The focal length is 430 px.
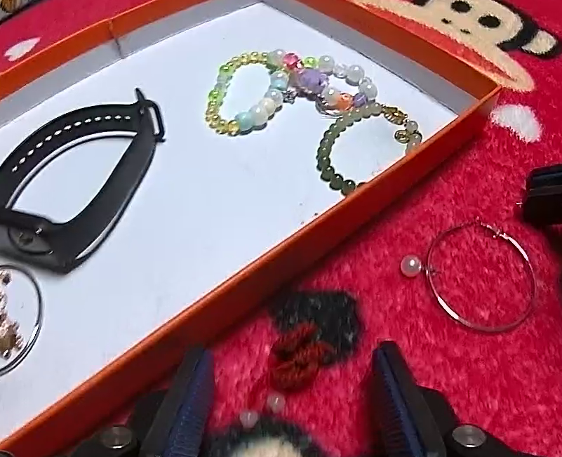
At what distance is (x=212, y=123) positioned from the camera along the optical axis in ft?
0.67

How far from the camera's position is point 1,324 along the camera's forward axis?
14.4cm

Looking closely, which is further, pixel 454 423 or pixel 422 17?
pixel 422 17

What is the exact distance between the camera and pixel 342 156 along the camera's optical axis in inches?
7.59

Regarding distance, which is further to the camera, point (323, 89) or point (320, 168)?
point (323, 89)

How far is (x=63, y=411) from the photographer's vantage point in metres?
0.10

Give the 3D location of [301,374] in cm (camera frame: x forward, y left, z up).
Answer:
(13.2, -0.6, -4.6)

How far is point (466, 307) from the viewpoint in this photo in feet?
0.49

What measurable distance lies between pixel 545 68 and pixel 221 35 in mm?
223

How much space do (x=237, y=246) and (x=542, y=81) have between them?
9.00 inches

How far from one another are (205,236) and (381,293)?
2.78 inches

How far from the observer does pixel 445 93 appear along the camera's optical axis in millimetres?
212

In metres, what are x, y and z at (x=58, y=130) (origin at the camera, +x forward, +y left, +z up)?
(0.188, 0.109, 0.049)

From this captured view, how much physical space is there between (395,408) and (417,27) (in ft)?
0.87

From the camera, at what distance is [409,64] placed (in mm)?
222

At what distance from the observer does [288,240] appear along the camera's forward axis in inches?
5.12

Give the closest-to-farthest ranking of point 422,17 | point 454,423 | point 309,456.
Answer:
point 454,423
point 309,456
point 422,17

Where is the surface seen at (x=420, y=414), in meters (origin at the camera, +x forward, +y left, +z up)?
(0.086, -0.031, -0.041)

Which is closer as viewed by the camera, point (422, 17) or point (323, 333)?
point (323, 333)

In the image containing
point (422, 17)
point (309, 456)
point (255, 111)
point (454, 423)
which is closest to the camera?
point (454, 423)

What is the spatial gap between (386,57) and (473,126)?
0.08 m

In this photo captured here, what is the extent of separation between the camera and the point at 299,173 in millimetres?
186

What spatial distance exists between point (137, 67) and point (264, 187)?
5.00 inches
